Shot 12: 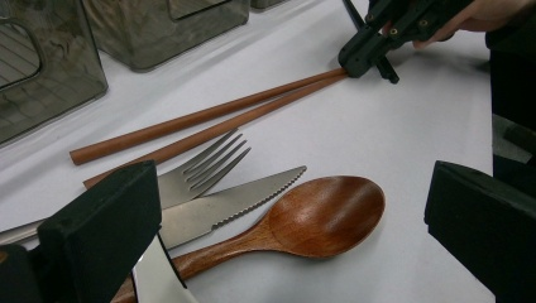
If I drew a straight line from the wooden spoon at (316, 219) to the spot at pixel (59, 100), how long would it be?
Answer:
16.6 centimetres
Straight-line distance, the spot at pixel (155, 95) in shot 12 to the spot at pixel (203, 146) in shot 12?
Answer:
6.0 centimetres
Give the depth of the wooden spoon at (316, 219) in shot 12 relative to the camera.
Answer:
14.0 centimetres
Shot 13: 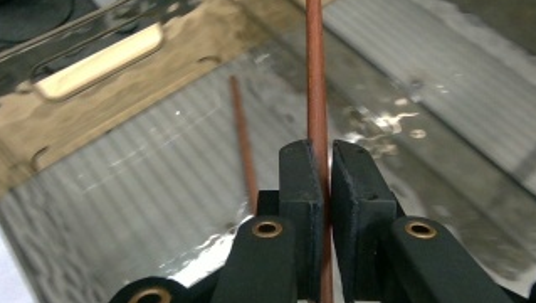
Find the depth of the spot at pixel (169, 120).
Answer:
26.4 centimetres
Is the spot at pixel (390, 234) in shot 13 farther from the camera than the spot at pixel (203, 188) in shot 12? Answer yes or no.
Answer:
No
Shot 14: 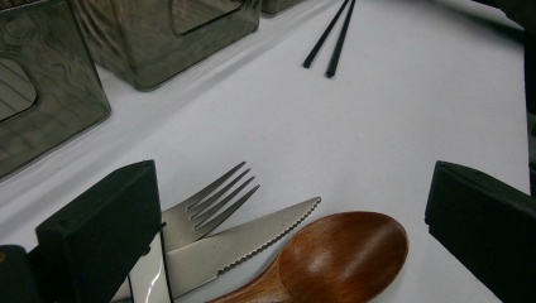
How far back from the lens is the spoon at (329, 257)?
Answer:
13.0 centimetres
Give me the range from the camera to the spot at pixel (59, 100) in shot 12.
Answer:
16.4 centimetres
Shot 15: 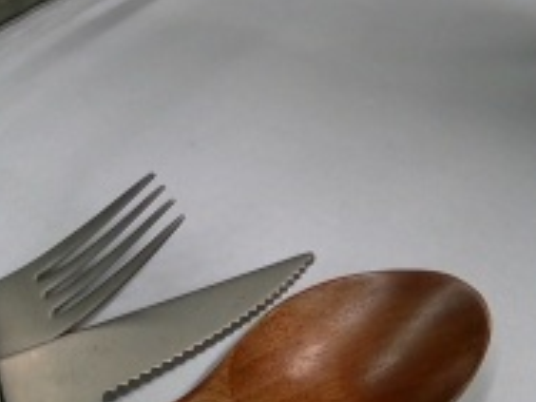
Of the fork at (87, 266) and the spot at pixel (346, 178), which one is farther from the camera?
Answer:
The spot at pixel (346, 178)
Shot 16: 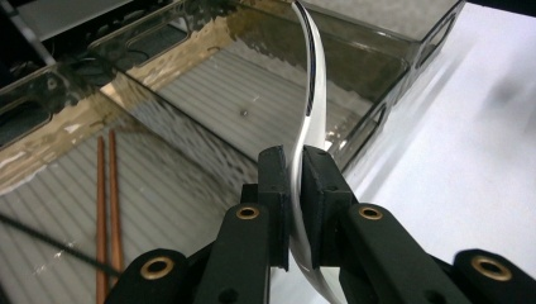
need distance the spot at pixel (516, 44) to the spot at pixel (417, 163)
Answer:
25.8 centimetres
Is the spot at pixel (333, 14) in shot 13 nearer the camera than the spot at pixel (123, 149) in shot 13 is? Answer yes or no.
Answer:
No
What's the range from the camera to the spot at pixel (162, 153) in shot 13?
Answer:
25.0 centimetres
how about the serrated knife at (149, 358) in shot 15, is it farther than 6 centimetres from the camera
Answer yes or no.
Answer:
Yes
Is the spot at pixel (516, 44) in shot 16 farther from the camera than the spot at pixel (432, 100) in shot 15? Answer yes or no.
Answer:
Yes
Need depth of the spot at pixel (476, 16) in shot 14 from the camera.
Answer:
40.0 centimetres
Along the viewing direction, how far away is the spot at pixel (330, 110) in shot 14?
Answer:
21.6 centimetres
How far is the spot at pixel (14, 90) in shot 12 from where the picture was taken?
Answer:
14.1 centimetres
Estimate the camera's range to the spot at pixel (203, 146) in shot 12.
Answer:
17.4 centimetres
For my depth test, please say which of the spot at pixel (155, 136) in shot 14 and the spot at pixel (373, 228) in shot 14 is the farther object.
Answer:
The spot at pixel (155, 136) in shot 14
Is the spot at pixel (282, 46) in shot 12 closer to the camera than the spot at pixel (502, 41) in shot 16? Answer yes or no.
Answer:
Yes
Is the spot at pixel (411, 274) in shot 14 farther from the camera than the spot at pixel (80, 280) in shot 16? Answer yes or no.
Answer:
No
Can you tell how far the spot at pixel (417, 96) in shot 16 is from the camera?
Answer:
30.6 centimetres
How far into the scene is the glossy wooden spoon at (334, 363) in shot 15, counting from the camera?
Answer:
14.3 centimetres
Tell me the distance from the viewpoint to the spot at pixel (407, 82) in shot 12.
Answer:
27.5 centimetres
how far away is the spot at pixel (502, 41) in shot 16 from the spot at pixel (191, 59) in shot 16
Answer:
41.2 centimetres
